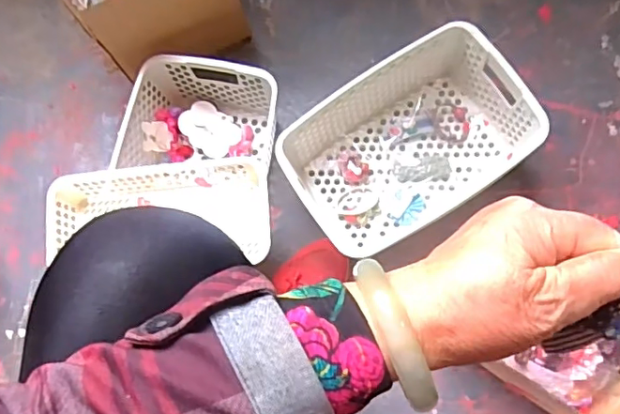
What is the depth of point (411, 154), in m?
0.655
